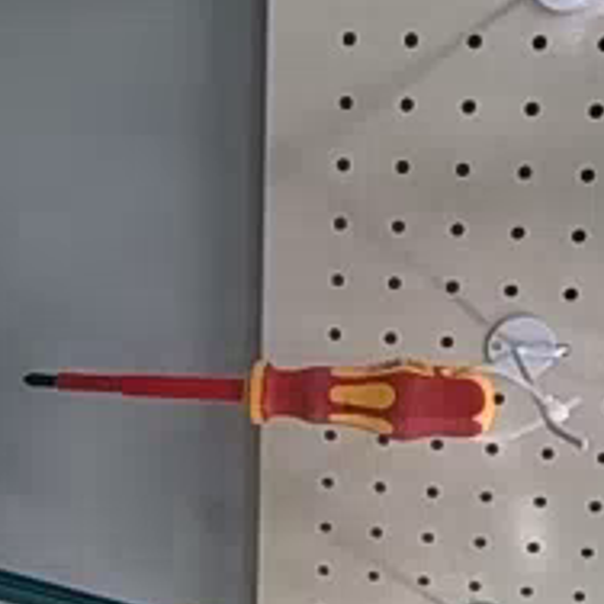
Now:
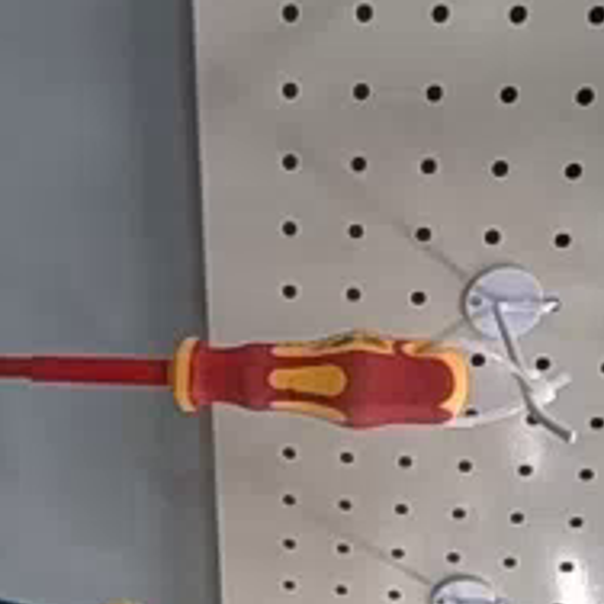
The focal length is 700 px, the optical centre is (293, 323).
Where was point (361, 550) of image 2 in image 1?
[389, 578]
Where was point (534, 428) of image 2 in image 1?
[548, 460]
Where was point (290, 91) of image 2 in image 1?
[343, 165]
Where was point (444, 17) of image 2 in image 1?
[472, 110]
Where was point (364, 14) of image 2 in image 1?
[407, 106]
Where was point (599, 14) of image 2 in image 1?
[597, 110]
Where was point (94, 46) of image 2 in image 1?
[176, 126]
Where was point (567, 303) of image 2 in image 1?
[575, 349]
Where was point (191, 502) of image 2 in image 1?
[230, 534]
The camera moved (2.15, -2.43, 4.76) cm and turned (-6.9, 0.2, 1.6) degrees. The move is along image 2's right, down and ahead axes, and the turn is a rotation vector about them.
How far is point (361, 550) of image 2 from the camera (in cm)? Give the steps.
Match in image 1: (389, 578)
Lens distortion: small
With the camera's turn undone = (389, 578) rotated by (6.9, -0.2, -1.6) degrees = (389, 483)
Disparity in y = 483 - 550 = -67 px
Pixels from centre = 483 - 323 = 160 px
Depth = (focal length * move down - pixels from centre * move ahead) / disparity = (700 * (-2.43) - 160 * 4.76) / (-67) = (-1701 - 761.6) / (-67) = -2462.6 / (-67) = 36.8 cm
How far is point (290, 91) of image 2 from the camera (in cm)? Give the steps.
Match in image 1: (343, 165)
Lens distortion: small
With the camera's turn undone = (343, 165) rotated by (6.9, -0.2, -1.6) degrees = (336, 72)
Disparity in x = 336 - 290 = 46 px
Pixels from centre = 336 - 293 = 43 px
Depth = (focal length * move right - pixels from centre * move ahead) / disparity = (700 * 2.15 - 43 * 4.76) / 46 = (1505 - 204.68) / 46 = 1300.32 / 46 = 28.3 cm
